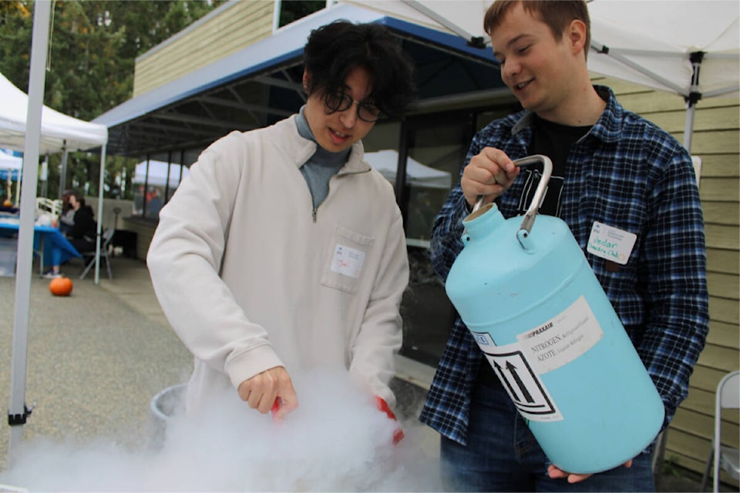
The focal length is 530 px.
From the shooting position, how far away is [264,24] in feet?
11.4

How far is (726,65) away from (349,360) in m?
2.39

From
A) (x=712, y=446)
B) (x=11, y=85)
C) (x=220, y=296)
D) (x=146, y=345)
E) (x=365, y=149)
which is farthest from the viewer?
(x=365, y=149)

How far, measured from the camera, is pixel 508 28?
1137 mm

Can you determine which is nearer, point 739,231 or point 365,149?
point 739,231

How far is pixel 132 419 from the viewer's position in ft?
9.02

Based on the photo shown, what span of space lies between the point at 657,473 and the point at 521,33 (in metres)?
3.01

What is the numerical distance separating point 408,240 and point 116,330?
105 inches

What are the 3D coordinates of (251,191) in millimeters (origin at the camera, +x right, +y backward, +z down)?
(-269, -1207, -125)

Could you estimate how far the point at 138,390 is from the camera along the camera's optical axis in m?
3.59

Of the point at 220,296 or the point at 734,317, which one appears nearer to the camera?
the point at 220,296

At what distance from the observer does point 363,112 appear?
48.9 inches

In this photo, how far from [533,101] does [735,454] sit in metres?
2.56

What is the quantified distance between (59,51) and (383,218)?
36.1 inches

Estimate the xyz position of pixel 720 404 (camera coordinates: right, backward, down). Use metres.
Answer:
(1.70, -2.57, 0.76)

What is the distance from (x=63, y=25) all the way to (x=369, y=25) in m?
0.78

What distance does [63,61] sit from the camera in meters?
1.34

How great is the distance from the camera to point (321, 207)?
1.29 metres

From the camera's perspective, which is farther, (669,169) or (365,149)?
(365,149)

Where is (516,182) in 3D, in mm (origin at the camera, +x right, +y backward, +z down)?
(354, -1278, -155)

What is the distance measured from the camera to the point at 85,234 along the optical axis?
171 centimetres

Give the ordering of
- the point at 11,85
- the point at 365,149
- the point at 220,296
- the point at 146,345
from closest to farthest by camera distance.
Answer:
the point at 220,296
the point at 11,85
the point at 146,345
the point at 365,149

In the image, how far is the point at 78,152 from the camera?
1487 mm
